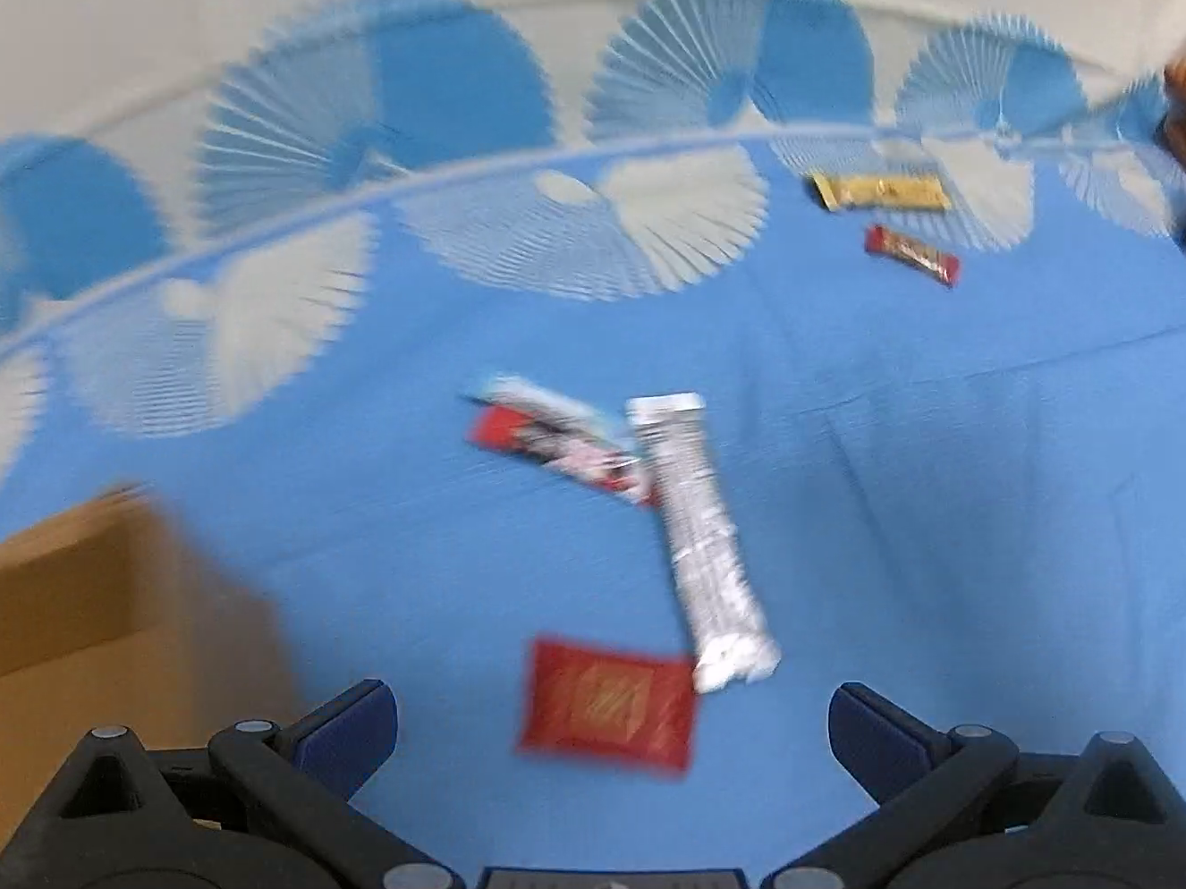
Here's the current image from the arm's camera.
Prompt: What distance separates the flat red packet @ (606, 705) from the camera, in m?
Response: 0.291 m

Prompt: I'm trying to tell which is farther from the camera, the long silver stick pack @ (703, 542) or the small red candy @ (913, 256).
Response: the small red candy

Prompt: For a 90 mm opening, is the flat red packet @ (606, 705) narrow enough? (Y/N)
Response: Y

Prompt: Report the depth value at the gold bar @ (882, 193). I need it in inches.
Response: 17.4 in

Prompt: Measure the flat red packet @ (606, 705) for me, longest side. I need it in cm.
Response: 7.7 cm

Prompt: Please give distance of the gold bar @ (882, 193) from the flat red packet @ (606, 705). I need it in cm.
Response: 42.6 cm

